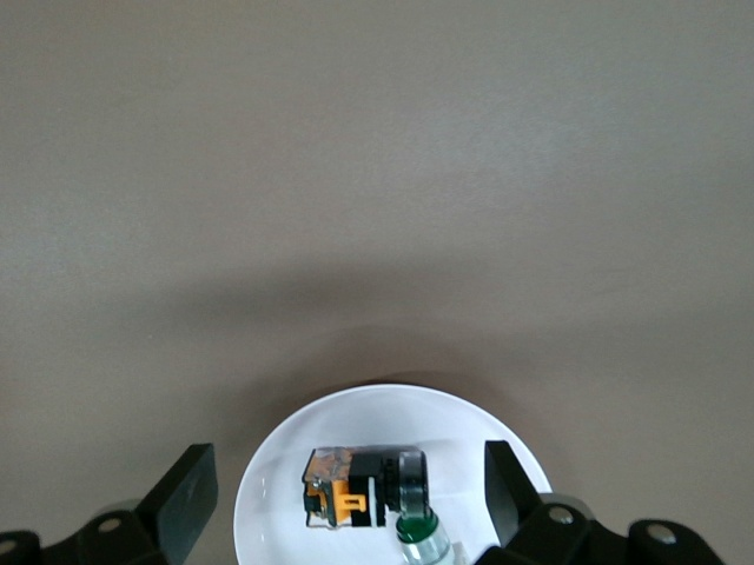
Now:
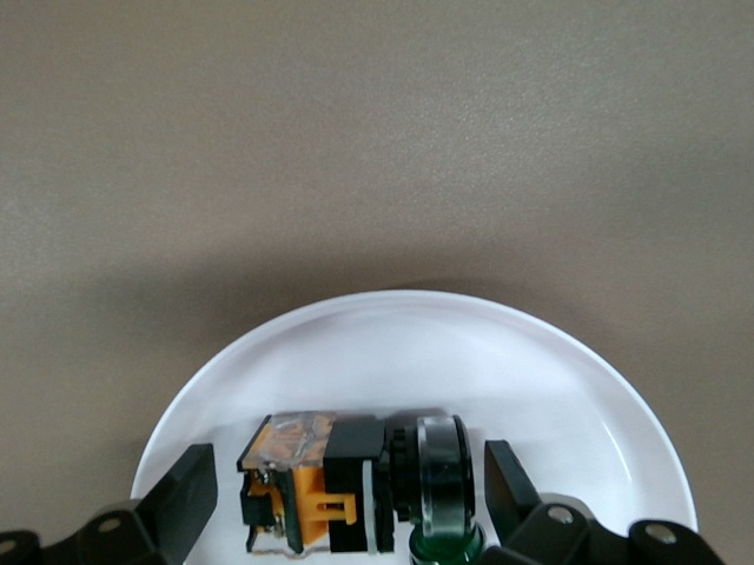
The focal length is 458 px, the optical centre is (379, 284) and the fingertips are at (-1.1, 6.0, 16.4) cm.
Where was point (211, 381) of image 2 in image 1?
[283, 430]
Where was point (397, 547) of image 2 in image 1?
[387, 524]
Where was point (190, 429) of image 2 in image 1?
[269, 456]
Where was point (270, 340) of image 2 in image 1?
[315, 407]
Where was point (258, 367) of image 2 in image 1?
[308, 421]
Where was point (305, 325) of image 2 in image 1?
[336, 398]
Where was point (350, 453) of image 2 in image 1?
[362, 473]
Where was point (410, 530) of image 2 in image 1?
[397, 517]
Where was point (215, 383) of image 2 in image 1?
[284, 430]
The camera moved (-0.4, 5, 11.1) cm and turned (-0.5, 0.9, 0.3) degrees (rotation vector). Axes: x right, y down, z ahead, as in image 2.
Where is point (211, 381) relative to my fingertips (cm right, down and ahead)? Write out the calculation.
In image 1: (283, 430)
Lens distortion: small
With the camera's turn undone = (283, 430) rotated by (0.5, -0.9, -0.3) degrees = (276, 427)
Shift in x = 276 - 211 = 65 px
Pixels from centre = 276 - 379 = -103 px
Depth = (focal length · move right - pixels from centre · move ahead) / shift = (458 · (-0.4) - (-103) · 11.1) / 65 = (-183.2 - (-1143.3)) / 65 = 960.1 / 65 = 14.8 cm
Right of the camera = (x - centre x) · depth / focal length = (211 - 379) · 14.8 / 458 = -5.4 cm
Down from the camera = (y - centre y) · depth / focal length = (381 - 284) · 14.8 / 458 = 3.1 cm
Offset = (right, down, depth) - fingertips = (-5.4, 3.1, 14.8) - (-1.1, 6.0, 16.4) = (-4.3, -2.9, -1.6) cm
Between the fingers? no
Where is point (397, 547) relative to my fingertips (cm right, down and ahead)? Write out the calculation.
In image 1: (387, 524)
Lens distortion: small, but the parallax is too slight for a reliable depth
Estimated depth ≈ 16.0 cm
Right of the camera = (x - centre x) · depth / focal length = (397 - 379) · 16.0 / 458 = 0.6 cm
Down from the camera = (y - centre y) · depth / focal length = (547 - 284) · 16.0 / 458 = 9.2 cm
Offset = (right, down, depth) - fingertips = (0.6, 9.2, 16.0) - (-1.1, 6.0, 16.4) = (1.7, 3.2, -0.4) cm
Between the fingers? no
